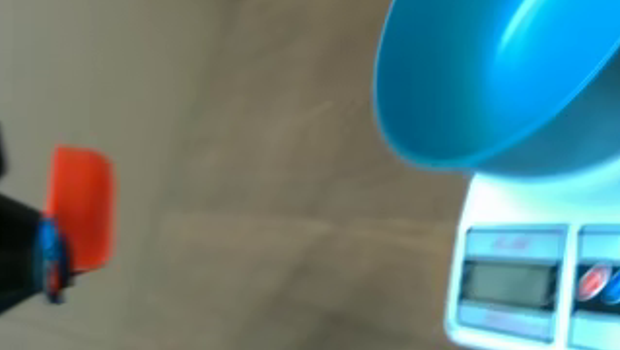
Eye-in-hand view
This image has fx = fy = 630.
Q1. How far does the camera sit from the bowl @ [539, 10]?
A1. Roughly 0.336 m from the viewpoint.

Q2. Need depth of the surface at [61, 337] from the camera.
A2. Estimated at 0.915 m.

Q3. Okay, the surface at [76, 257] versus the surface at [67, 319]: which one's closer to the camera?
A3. It's the surface at [76, 257].

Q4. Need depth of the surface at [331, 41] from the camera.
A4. That's 0.671 m.

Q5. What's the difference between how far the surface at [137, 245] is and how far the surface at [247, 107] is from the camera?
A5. About 0.150 m further away.

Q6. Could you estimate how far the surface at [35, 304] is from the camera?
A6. Estimated at 0.901 m.

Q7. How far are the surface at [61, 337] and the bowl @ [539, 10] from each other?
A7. Somewhere around 0.824 m.

